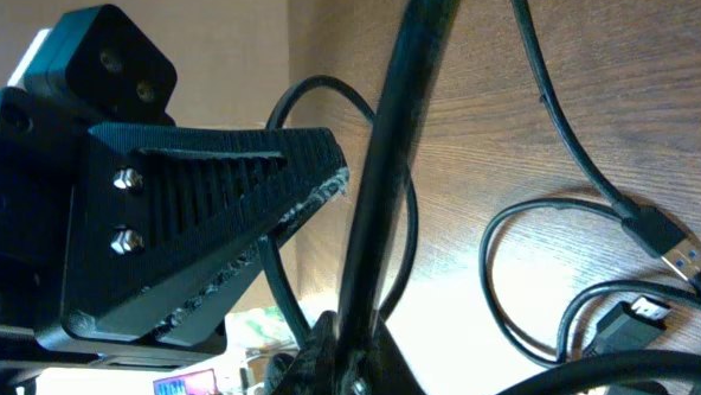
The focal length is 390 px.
1. What's the front-to-back distance from point (545, 360) to point (211, 68), relative to the camera (centimetres)? A rough figure will do.
50 centimetres
2. Report the depth value at point (306, 24). Report lengths in centimetres. A rough figure will do.
68 centimetres
3. What depth does the camera see point (185, 237) at (centimetres)? A rough figure will do.
10 centimetres
4. How much is the distance from point (561, 16) to point (306, 24) (centimetres)? A rough figure will do.
54 centimetres
5. Point (96, 205) or point (654, 292): which one is nearer the camera?
Point (96, 205)
